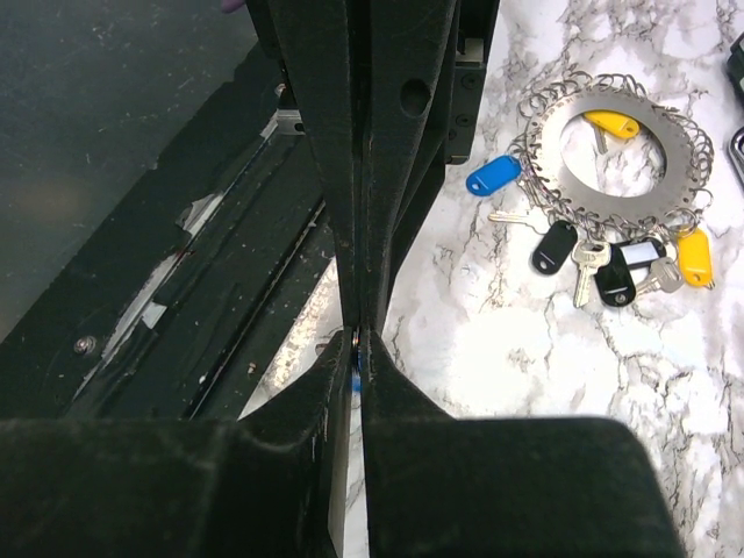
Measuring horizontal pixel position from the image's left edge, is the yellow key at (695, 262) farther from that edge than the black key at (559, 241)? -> Yes
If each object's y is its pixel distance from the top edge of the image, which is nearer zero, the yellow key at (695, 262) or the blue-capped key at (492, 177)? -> The blue-capped key
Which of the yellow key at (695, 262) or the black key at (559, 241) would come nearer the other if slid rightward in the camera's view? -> The black key
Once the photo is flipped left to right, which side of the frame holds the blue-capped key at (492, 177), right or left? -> Left
